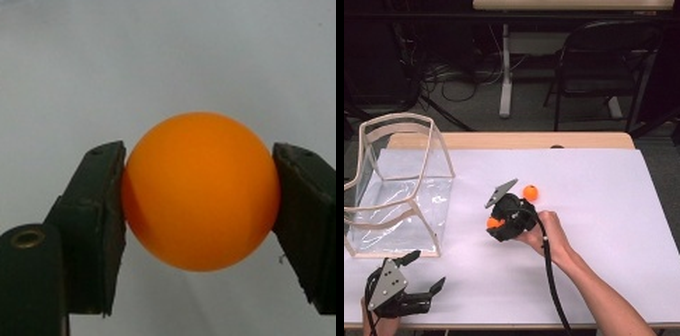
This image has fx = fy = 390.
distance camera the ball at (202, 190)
7.2 centimetres
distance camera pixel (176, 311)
15.4 centimetres
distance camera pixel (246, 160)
7.7 centimetres
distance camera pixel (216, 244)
7.6 centimetres
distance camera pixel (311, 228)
7.5 centimetres
